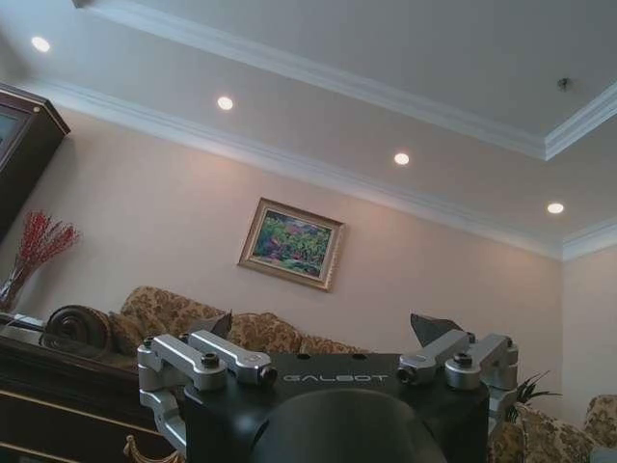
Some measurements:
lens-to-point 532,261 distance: 3.60 m.
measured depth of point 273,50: 2.62 m.
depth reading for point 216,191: 3.33 m.
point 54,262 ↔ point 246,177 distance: 1.68 m.
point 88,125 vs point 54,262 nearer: Point 54,262.
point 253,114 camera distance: 3.16 m.
